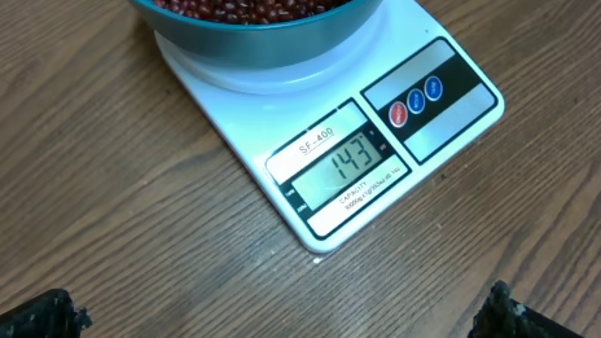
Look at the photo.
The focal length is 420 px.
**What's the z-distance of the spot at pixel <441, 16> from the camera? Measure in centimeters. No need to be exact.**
30 centimeters.

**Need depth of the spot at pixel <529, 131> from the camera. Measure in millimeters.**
270 millimeters.

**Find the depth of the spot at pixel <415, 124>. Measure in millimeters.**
250 millimeters.

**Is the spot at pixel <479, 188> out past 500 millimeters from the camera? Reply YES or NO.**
NO.

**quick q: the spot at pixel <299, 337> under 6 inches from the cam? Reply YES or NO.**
NO.

